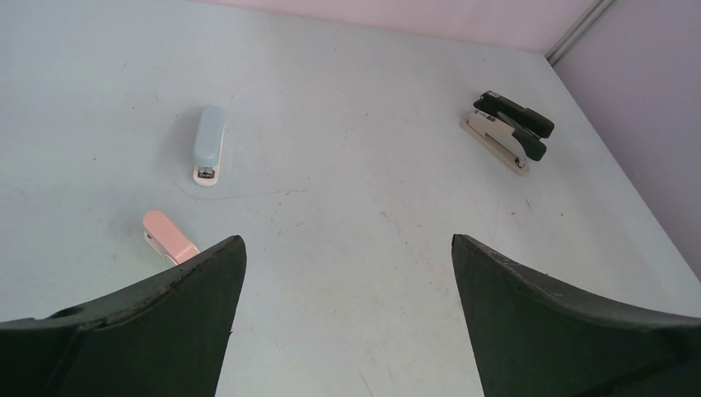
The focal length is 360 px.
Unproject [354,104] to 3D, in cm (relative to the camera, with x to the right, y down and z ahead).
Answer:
(0.3, -16.2, 60.3)

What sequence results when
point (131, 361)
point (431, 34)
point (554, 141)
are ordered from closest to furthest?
point (131, 361) → point (554, 141) → point (431, 34)

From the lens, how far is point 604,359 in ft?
0.197

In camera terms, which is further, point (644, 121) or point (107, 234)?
point (644, 121)

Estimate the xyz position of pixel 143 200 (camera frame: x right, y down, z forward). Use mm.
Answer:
(-244, 1, 412)

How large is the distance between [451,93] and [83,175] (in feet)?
2.032

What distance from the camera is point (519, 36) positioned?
863 mm

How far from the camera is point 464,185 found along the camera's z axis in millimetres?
587

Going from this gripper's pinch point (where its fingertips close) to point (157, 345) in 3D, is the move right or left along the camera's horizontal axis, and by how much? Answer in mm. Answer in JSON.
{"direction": "left", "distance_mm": 43}

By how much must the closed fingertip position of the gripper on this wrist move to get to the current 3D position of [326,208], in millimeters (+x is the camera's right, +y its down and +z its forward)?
(-34, -6, 333)

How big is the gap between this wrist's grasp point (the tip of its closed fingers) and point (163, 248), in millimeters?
292

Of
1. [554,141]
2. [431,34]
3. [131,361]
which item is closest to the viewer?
[131,361]

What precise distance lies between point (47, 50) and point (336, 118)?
0.401m

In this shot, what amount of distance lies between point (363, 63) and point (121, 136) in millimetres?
423

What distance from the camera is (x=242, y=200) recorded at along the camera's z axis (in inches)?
17.75

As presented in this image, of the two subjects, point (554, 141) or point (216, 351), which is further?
point (554, 141)

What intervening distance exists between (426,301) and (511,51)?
0.709 m

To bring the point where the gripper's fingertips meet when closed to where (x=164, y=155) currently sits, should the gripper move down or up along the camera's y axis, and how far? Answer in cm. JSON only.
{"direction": "up", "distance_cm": 7.3}

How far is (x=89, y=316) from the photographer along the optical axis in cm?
6.8

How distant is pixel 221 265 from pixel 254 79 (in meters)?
0.502

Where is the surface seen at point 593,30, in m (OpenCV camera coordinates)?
(0.582, -0.409, 0.847)

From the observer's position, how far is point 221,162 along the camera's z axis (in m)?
0.469

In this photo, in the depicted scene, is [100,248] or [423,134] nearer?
[100,248]

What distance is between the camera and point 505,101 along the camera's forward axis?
67.0 cm

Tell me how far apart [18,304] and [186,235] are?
0.154m

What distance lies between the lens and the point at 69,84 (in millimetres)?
457

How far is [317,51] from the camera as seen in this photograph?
643mm
